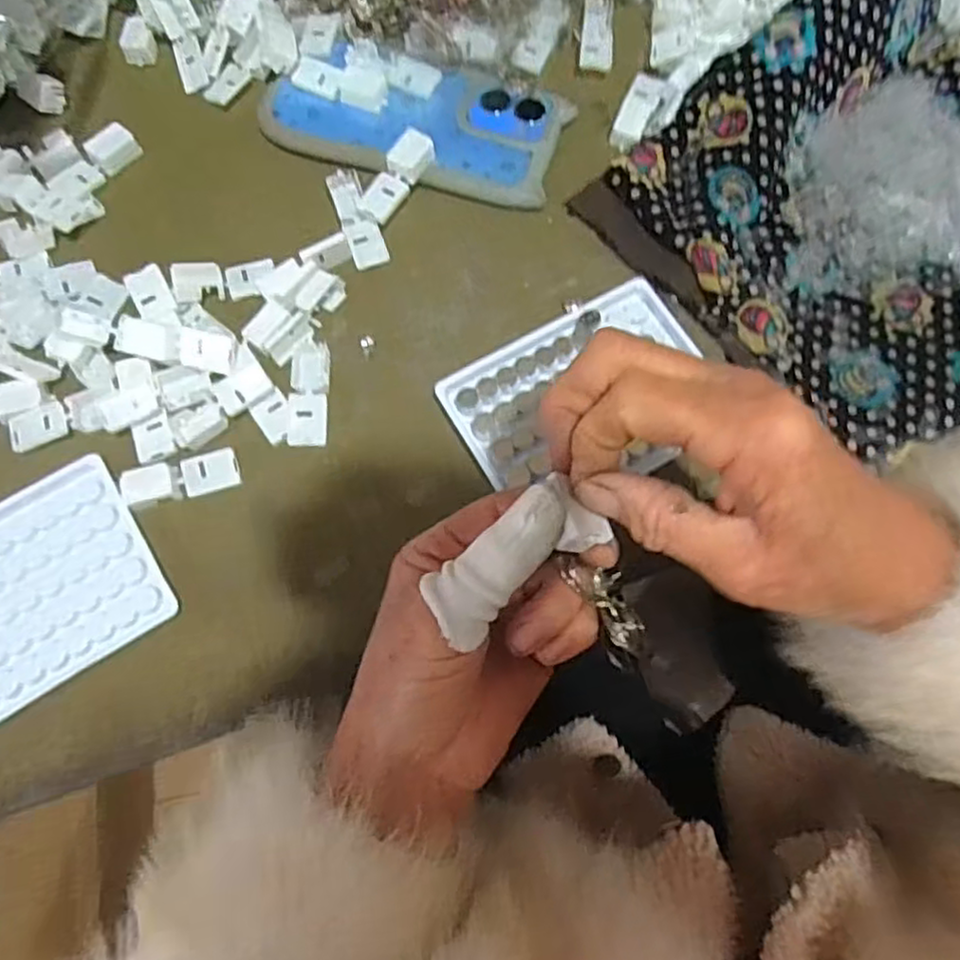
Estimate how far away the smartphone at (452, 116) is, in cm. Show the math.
Opposite edges: (272, 84), (553, 158)
True span parallel to the image plane ≈ 16.9 cm
Span in the image = √((553 − 272)² + (158 − 84)²) = 291 px
Focal length ≈ 700 px
Depth = focal length × true span ÷ span in the image = 700 × 16.9 ÷ 291 = 40.7 cm
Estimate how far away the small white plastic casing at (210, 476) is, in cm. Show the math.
Opposite edges: (180, 481), (238, 465)
True span parallel to the image plane ≈ 3.0 cm
Span in the image = √((238 − 180)² + (481 − 465)²) = 60 px
Depth = focal length × true span ÷ span in the image = 700 × 3.0 ÷ 60 = 35.0 cm
